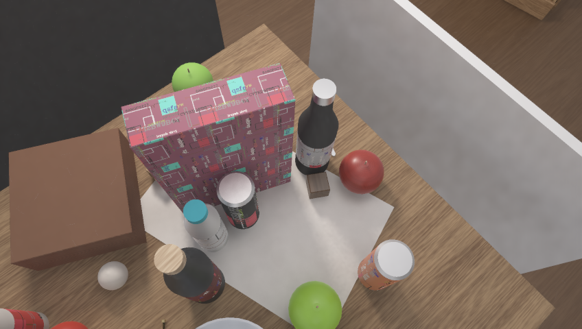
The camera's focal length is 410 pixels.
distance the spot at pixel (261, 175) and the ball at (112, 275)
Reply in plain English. From the spot at pixel (261, 175) to the ball at (112, 275) it is 266 mm.
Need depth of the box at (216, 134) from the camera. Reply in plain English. The estimated depth of the box at (216, 134) from the camera is 473 mm.
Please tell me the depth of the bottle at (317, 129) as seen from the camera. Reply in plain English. The bottle at (317, 129) has a depth from the camera of 571 mm.
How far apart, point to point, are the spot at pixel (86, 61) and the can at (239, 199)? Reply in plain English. Going straight from the spot at pixel (86, 61) to the can at (239, 199) covers 567 mm.
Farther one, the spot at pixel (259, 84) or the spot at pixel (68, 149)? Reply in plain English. In this photo, of the spot at pixel (259, 84) and the spot at pixel (68, 149), the more distant one is the spot at pixel (68, 149).
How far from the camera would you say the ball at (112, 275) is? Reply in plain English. From the lens, the ball at (112, 275) is about 605 mm away.
